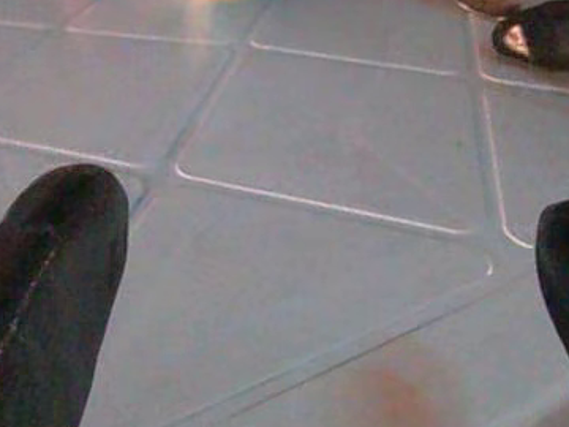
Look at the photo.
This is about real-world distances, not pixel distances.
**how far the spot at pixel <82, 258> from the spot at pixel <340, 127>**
Just about 17.0 centimeters.

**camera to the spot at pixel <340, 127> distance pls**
The spot at pixel <340, 127> sits about 24.2 centimeters away.

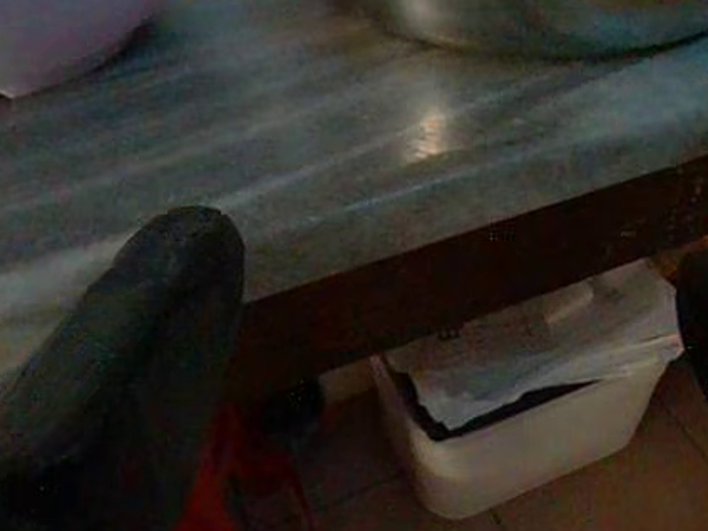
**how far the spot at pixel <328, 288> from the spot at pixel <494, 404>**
Just about 53.7 centimeters.

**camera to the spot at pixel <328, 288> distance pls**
The spot at pixel <328, 288> sits about 15.1 centimeters away.

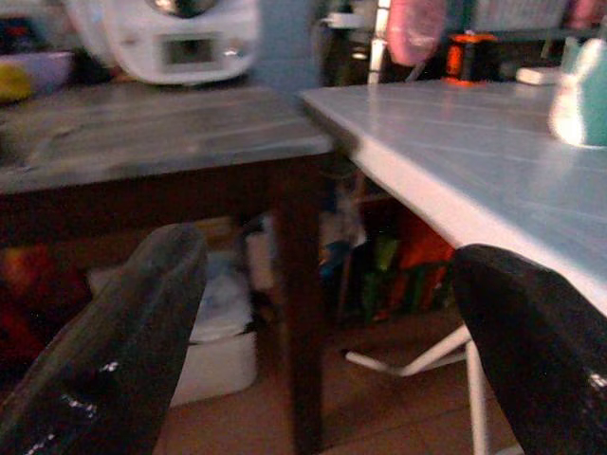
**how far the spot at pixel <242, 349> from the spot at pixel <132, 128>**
Just about 57.9 centimeters.

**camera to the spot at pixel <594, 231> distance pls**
The spot at pixel <594, 231> sits about 26.6 centimeters away.

